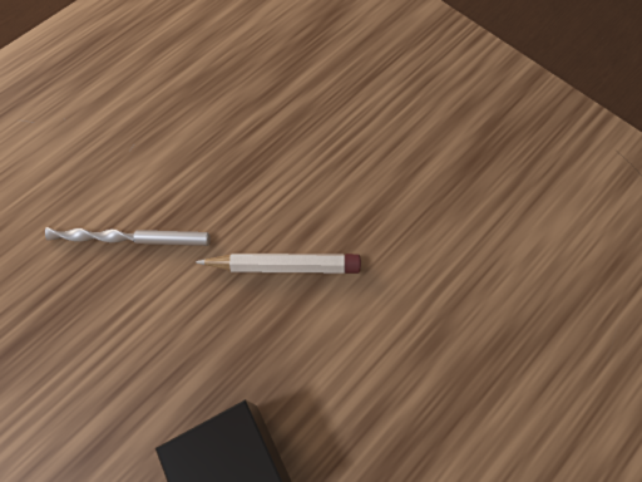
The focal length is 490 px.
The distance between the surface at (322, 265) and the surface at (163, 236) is 9 cm.
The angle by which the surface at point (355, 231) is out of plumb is 90 degrees.
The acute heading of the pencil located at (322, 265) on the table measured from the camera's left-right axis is 1 degree.
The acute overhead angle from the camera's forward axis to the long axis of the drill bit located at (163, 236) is 87 degrees.
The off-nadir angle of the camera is 22 degrees.
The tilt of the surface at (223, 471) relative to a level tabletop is 0 degrees.
